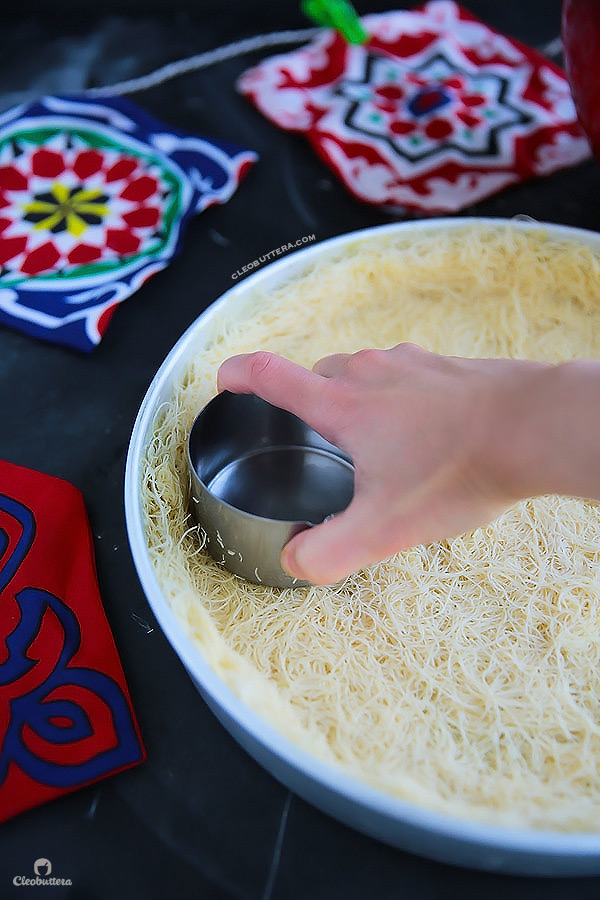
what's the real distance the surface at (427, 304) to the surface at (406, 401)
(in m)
0.185

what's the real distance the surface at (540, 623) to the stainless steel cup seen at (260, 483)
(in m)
0.155

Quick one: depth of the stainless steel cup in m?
0.589

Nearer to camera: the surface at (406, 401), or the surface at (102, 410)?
surface at (406, 401)

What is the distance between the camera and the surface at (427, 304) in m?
0.669

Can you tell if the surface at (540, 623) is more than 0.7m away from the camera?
no

